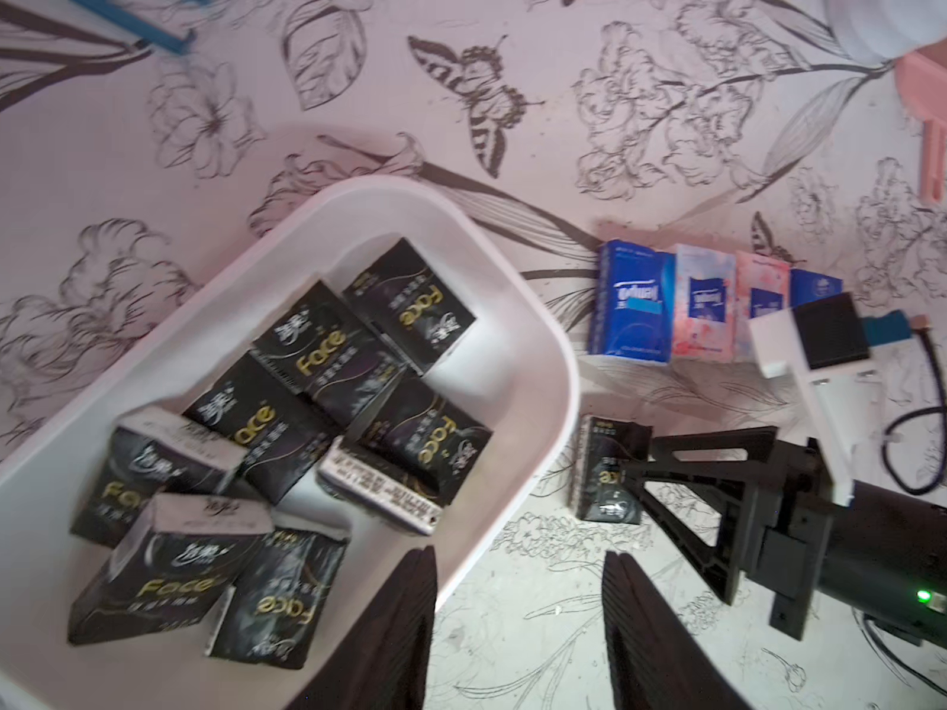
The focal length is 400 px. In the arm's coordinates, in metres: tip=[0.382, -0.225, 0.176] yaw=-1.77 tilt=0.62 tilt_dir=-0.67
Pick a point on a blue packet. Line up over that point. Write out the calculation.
Blue packet: pixel (637, 270)
Spot straight below the gripper: (448, 464)
Gap right in the picture ≈ 0.120 m
Gap up in the picture ≈ 0.111 m
Picture right, in the arm's axes = (cos(yaw), sin(yaw)) = (cos(-1.77), sin(-1.77)) = (-0.198, -0.980)
Picture up, in the arm's axes = (-sin(yaw), cos(yaw)) = (0.980, -0.198)
Move = gap right · picture right + gap up · picture up = 0.120 · (-0.198, -0.980) + 0.111 · (0.980, -0.198) = (0.085, -0.140) m
New position = tip + move = (0.382, -0.225) + (0.085, -0.140) = (0.467, -0.365) m
Distance to move = √(0.085² + (-0.140)²) = 0.164 m
Already lined up (within 0.02 m)? 0.164 ≥ 0.02, so no
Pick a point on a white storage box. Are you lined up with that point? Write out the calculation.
White storage box: pixel (507, 376)
Spot straight below the gripper: (448, 464)
Gap right in the picture ≈ 0.041 m
Gap up in the picture ≈ 0.047 m
Picture right, in the arm's axes = (cos(yaw), sin(yaw)) = (cos(-1.77), sin(-1.77)) = (-0.198, -0.980)
Picture up, in the arm's axes = (-sin(yaw), cos(yaw)) = (0.980, -0.198)
Move = gap right · picture right + gap up · picture up = 0.041 · (-0.198, -0.980) + 0.047 · (0.980, -0.198) = (0.038, -0.049) m
New position = tip + move = (0.382, -0.225) + (0.038, -0.049) = (0.420, -0.274) m
Distance to move = √(0.038² + (-0.049)²) = 0.062 m
Lined up (within 0.02 m)? 0.062 ≥ 0.02, so no
